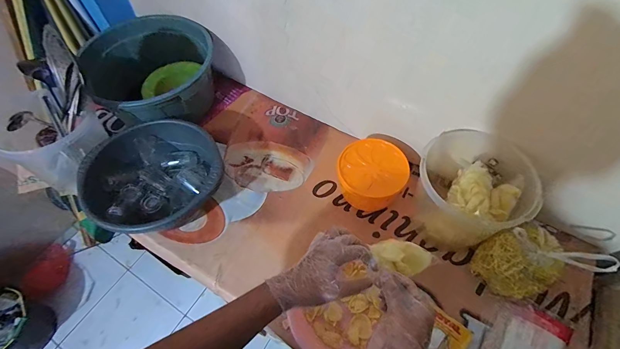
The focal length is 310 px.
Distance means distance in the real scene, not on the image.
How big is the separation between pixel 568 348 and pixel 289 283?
69.8 centimetres

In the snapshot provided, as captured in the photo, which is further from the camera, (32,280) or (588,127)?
(32,280)

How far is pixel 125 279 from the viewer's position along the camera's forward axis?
1.550 m

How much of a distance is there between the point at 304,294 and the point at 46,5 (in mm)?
1394

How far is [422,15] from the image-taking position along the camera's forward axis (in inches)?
26.77

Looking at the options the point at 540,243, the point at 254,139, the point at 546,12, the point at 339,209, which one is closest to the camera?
the point at 546,12

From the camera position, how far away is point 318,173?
0.972 meters

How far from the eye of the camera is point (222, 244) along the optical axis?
85.2cm

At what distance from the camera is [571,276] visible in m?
0.762

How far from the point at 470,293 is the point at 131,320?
4.774 ft

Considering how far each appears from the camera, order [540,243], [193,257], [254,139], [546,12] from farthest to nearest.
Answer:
[254,139] → [193,257] → [540,243] → [546,12]

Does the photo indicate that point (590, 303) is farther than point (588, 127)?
Yes

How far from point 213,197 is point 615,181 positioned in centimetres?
99.1

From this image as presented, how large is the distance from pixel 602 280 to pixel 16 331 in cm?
193.3

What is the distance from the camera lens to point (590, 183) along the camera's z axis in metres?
0.708

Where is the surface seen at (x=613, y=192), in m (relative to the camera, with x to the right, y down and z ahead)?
(0.679, 0.039, 0.692)

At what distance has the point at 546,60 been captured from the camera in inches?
24.25

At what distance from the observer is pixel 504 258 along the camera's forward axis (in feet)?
2.380

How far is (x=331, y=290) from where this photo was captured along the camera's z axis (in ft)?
1.534

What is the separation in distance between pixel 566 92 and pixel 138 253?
1.806 m

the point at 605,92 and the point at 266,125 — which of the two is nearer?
the point at 605,92

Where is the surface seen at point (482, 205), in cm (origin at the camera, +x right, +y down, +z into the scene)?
(35.3, 6.3, 63.4)

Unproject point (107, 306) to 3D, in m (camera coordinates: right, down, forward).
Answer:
(-0.968, 0.633, 1.482)
